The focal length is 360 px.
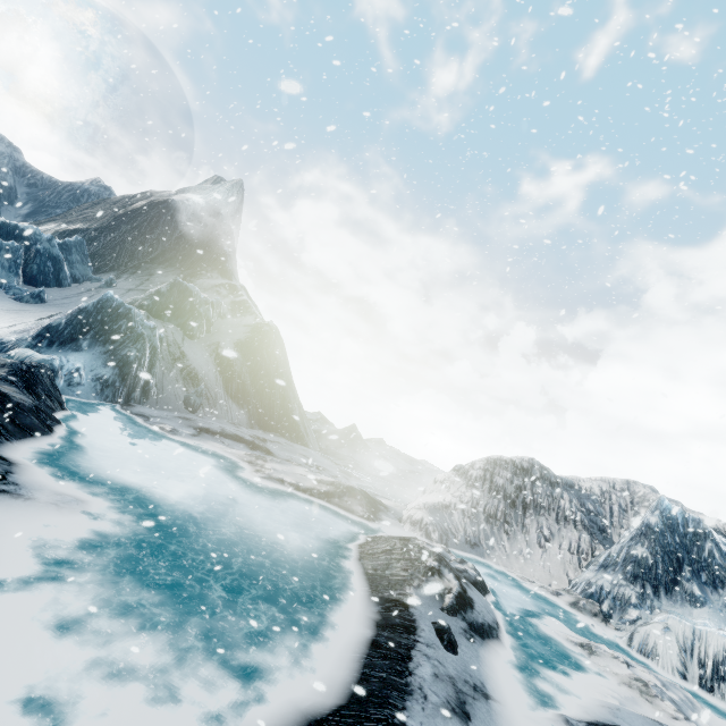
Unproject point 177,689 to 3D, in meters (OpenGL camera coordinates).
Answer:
(-2.07, -3.64, -4.05)

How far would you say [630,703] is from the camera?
716cm

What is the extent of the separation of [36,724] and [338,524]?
10707mm

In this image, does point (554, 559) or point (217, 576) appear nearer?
point (217, 576)

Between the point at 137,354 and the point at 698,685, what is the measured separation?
27.8 metres

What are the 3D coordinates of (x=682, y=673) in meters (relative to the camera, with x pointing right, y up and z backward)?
(8.52, -8.27, -9.68)

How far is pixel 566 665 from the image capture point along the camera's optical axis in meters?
8.48

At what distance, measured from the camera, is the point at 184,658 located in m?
4.55

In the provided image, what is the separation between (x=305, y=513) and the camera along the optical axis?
13250mm

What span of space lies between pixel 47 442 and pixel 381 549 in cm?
962

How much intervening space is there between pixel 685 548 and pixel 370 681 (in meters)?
17.5

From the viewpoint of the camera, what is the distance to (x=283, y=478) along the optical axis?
1591 centimetres

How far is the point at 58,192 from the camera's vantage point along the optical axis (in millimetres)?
66625

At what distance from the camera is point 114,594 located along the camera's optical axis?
5.22 metres

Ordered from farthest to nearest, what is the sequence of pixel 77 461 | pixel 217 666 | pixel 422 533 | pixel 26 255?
1. pixel 26 255
2. pixel 422 533
3. pixel 77 461
4. pixel 217 666

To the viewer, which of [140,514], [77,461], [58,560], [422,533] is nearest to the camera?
[58,560]

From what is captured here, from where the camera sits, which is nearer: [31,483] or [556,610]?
[31,483]

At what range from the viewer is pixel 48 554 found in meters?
5.45

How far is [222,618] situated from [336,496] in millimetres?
10269

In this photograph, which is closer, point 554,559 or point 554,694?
point 554,694

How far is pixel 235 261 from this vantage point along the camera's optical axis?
50.5 m

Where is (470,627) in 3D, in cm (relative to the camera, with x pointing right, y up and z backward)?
(224, -554, -759)

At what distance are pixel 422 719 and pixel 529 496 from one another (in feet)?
54.7
